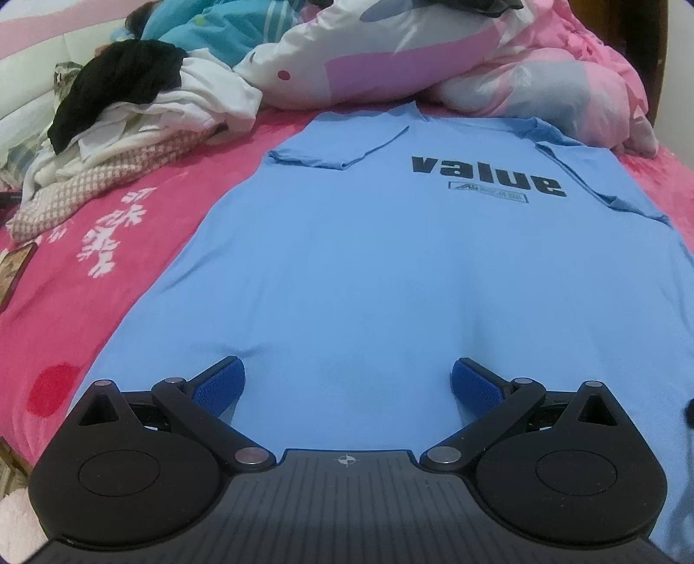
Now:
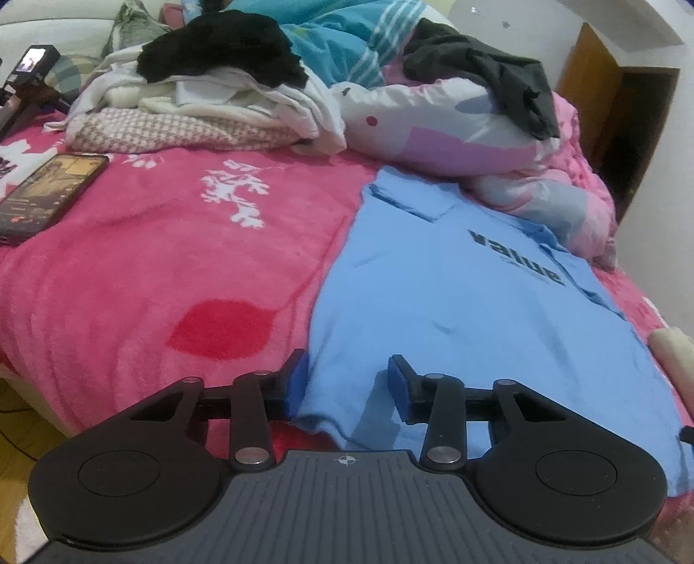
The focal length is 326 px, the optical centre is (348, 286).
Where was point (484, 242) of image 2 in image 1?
[432, 167]
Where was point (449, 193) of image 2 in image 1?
[405, 116]
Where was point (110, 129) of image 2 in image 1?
[34, 214]
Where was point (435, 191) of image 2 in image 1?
[379, 122]
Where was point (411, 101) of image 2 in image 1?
[309, 37]
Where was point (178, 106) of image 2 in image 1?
[83, 162]
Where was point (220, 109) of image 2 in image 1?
[114, 147]
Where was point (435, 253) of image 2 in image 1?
[312, 219]
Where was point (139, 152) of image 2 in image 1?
[62, 222]
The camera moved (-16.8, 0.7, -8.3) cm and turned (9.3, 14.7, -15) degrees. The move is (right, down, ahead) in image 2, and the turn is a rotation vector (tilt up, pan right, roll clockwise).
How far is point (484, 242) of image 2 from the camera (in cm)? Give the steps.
In image 1: (432, 167)
Lens distortion: too large to triangulate
Depth ≈ 42.9 cm
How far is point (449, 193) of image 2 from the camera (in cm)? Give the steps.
In image 1: (405, 116)
Lens distortion: too large to triangulate
Depth ≈ 56.6 cm
